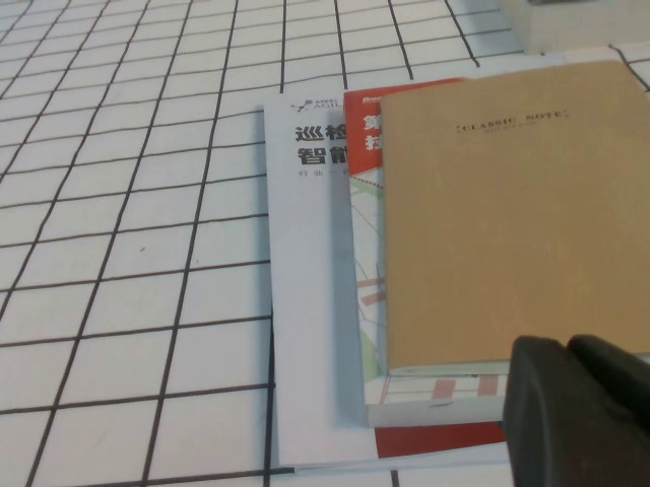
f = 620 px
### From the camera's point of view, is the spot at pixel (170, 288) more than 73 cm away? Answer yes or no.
No.

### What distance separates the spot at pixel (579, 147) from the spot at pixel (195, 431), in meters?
0.24 m.

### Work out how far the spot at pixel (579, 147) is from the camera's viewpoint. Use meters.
0.33 m.

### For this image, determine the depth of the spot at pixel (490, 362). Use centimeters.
24 cm.

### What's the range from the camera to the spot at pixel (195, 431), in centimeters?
27 cm.

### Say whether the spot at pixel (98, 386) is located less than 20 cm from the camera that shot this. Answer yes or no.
No.

